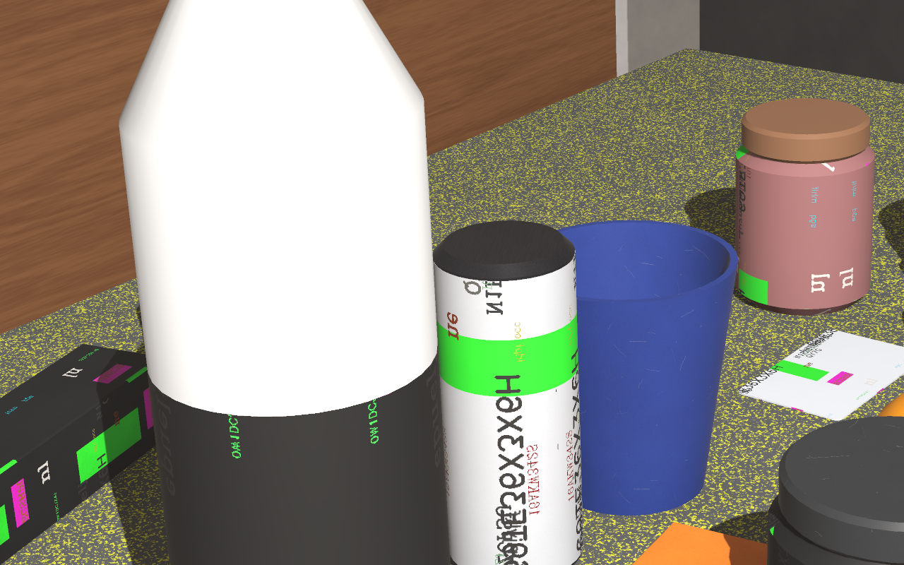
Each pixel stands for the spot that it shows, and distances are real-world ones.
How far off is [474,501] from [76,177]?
46.3 centimetres

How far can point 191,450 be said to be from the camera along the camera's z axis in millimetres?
585

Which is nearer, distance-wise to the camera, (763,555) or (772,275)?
(763,555)

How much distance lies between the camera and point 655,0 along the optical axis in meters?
3.397

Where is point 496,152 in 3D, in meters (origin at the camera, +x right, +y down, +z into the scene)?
(0.028, -0.081, 1.264)

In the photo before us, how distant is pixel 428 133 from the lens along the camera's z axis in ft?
4.506

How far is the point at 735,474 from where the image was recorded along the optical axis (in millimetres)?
852

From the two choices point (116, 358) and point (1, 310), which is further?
point (1, 310)

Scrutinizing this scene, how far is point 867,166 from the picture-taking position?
0.982 metres

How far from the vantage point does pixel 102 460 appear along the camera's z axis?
2.843ft

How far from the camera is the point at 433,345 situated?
0.599m

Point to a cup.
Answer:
(648, 359)

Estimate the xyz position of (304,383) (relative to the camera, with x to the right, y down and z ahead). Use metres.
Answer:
(-0.041, 0.029, 0.566)

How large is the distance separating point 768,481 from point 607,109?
53.0 centimetres

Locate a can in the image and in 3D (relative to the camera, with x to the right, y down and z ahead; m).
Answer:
(510, 393), at (0.021, 0.041, 0.741)

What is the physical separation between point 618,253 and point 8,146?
0.403 metres

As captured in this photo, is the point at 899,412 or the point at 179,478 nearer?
the point at 179,478

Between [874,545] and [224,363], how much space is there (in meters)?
0.207

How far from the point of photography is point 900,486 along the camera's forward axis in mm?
633
